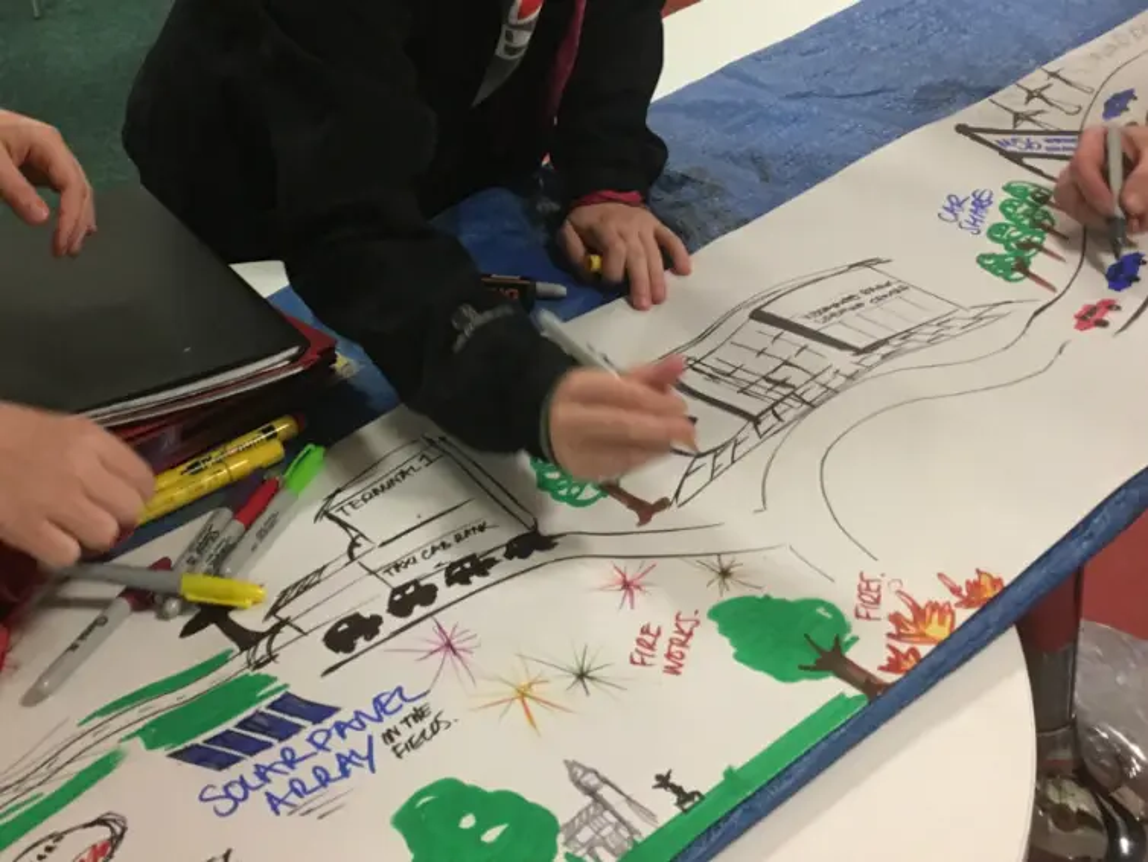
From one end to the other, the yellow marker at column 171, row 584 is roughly 5.3 inches.
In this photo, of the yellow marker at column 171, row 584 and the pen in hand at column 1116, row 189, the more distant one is the pen in hand.
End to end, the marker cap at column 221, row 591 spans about 2.2 inches.
